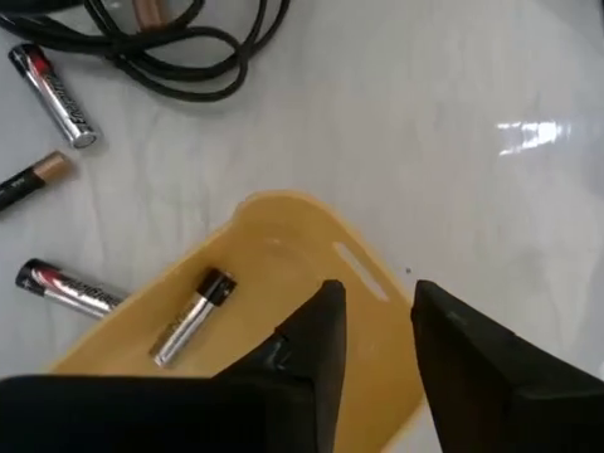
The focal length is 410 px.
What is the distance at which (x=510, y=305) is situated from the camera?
23.2 centimetres

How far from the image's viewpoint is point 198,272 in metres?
0.191

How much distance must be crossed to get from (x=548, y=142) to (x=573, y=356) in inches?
5.28

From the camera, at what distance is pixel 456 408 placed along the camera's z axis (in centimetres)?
7.3

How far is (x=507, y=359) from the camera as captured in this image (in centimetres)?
6.2

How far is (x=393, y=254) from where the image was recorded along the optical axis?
0.735 ft

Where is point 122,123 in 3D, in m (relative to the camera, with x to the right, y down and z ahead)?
(-0.089, -0.051, 0.210)

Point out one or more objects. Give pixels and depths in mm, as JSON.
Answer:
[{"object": "black-copper battery", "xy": [18, 186], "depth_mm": 190}, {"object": "silver battery", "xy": [68, 287], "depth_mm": 191}, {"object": "yellow tray", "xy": [288, 252], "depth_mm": 205}, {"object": "silver-red battery", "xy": [52, 95], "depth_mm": 198}]

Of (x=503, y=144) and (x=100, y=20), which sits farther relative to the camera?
(x=503, y=144)

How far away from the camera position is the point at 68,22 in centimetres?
21.1

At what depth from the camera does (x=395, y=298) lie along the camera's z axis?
0.182 m

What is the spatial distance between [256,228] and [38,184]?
10.1 centimetres

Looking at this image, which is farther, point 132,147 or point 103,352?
point 132,147

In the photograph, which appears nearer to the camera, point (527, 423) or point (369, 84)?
point (527, 423)

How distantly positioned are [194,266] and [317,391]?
0.137m

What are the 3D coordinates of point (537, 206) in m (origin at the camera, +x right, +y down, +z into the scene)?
(0.146, -0.012, 0.242)

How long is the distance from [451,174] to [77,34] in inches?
8.11

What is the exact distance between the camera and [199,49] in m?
0.220
